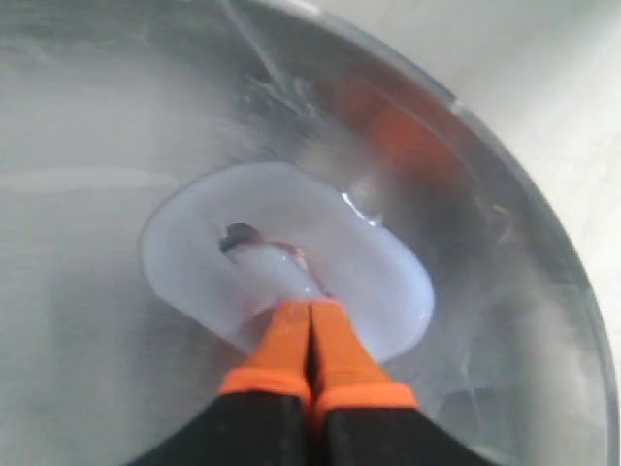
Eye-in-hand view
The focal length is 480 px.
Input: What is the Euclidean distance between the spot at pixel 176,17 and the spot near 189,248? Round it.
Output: ~5 cm
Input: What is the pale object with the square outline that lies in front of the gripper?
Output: Its outline is rounded, not square.
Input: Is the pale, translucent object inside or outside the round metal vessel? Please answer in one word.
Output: Inside
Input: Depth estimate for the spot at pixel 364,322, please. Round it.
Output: ~12 cm
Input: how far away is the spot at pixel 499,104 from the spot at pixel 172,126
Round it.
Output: ~8 cm
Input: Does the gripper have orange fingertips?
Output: Yes, the gripper's fingertips are orange.
